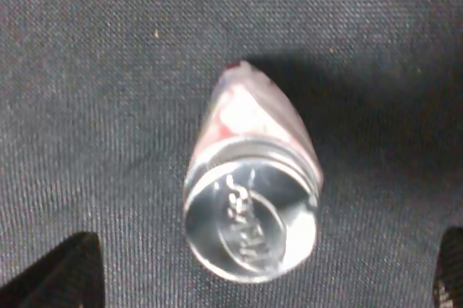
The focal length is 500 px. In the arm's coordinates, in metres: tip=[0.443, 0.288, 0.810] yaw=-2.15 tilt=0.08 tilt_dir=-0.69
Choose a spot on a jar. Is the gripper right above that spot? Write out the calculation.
Jar: at (252, 190)
Going straight down, the gripper lands at: (265, 265)
Error right in the image ≈ -0.003 m
Error up in the image ≈ 0.022 m
Image right, in the arm's axes = (cos(yaw), sin(yaw)) = (cos(-2.15), sin(-2.15)) = (-0.547, -0.837)
Image up, in the arm's axes = (-sin(yaw), cos(yaw)) = (0.837, -0.547)
Move = error right * image right + error up * image up = -0.003 * (-0.547, -0.837) + 0.022 * (0.837, -0.547) = (0.020, -0.010) m
New position = tip + move = (0.443, 0.288) + (0.020, -0.010) = (0.463, 0.278) m
Length of the move = sqrt(0.020^2 + (-0.010)^2) = 0.022 m
Lined up (within 0.02 m)? 0.022 >= 0.02, so no
